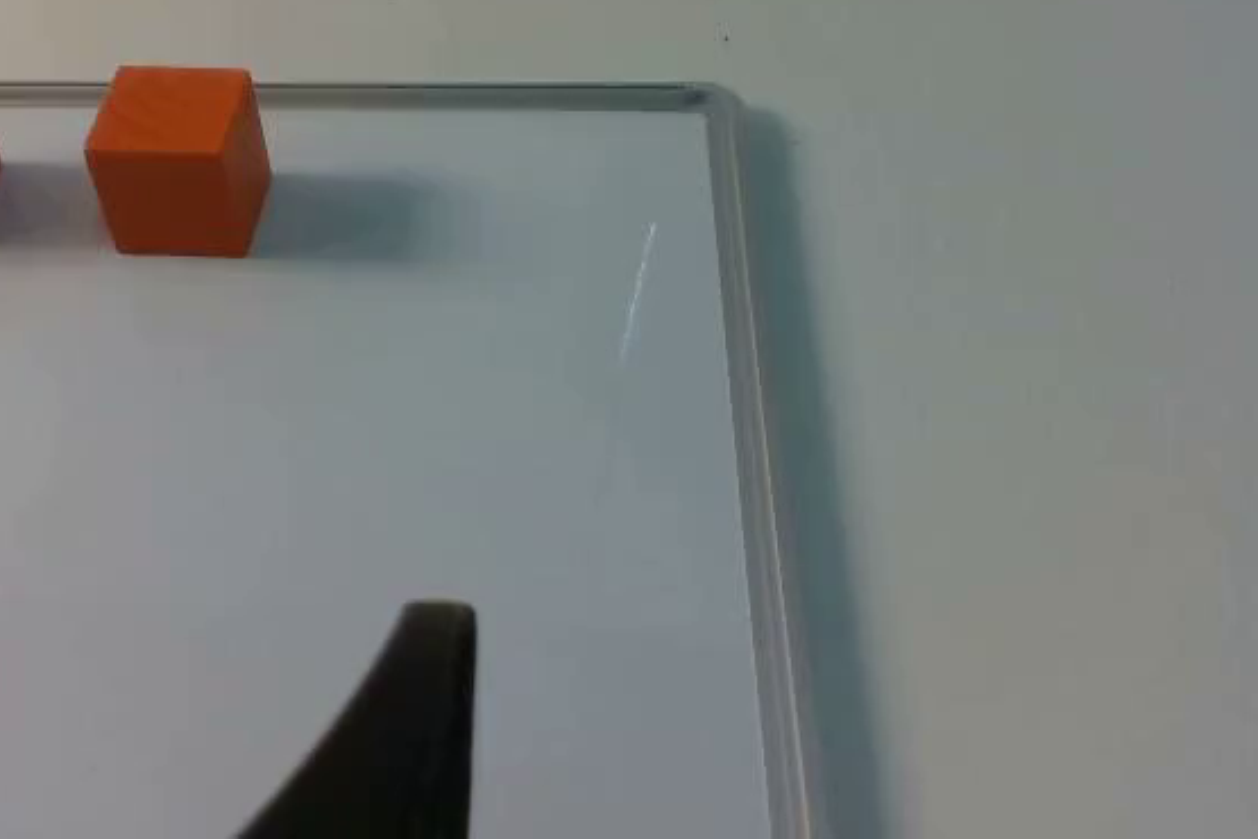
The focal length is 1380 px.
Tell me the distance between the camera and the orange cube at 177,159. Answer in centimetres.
47.8
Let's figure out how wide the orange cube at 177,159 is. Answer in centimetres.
7.0
